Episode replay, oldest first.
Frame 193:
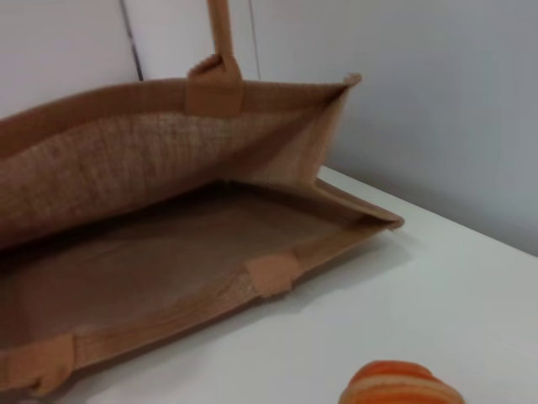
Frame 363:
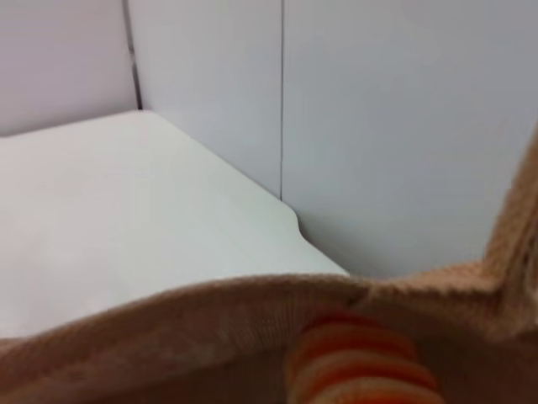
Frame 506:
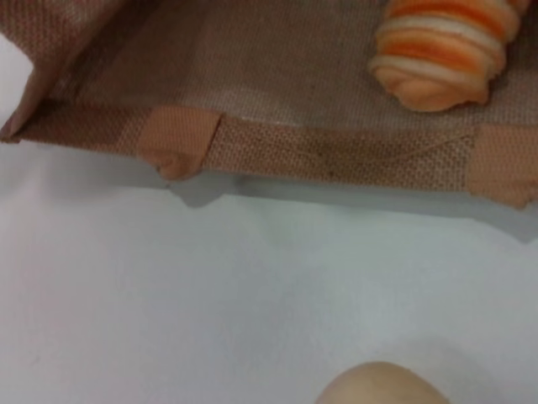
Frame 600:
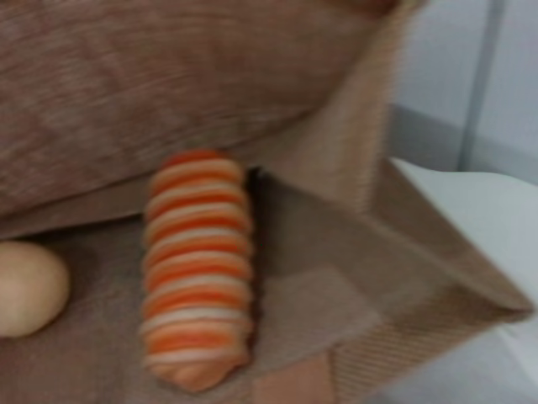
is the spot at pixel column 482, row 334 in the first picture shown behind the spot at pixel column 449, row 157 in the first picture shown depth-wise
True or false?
false
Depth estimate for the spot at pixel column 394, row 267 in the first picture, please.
around 15.4 in
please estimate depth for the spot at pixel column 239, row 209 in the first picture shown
around 18.8 in
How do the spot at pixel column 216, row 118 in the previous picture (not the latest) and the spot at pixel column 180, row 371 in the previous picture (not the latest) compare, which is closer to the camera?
the spot at pixel column 180, row 371 in the previous picture (not the latest)
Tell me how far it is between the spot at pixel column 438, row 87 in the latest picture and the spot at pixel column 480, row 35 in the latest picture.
around 2.0 in
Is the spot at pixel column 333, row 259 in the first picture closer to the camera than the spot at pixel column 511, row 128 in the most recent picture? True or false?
false
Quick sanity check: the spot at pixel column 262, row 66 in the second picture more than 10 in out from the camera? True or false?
true
